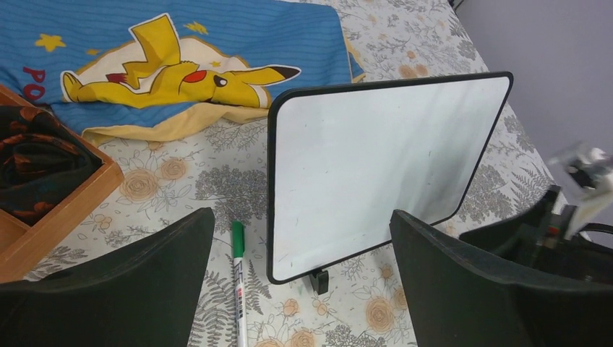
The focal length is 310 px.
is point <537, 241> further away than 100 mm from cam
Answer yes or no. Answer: yes
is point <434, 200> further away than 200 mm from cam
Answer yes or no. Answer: yes
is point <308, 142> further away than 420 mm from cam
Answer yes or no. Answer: no
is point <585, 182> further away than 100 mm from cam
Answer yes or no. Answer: yes
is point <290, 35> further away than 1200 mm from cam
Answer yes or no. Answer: no
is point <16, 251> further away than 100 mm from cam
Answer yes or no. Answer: yes
